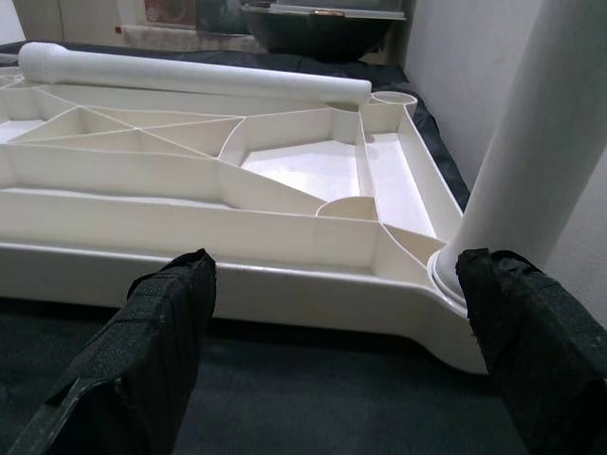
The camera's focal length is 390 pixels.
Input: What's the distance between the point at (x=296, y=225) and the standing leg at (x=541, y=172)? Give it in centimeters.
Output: 11.0
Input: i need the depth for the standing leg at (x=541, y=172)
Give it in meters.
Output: 0.135
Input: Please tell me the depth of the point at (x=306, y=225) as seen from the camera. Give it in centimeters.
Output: 20.0
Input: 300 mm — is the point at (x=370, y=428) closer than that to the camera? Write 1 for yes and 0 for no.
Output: 1
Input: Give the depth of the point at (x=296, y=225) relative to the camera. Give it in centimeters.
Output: 20.0
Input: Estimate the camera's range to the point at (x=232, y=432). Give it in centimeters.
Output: 14.3
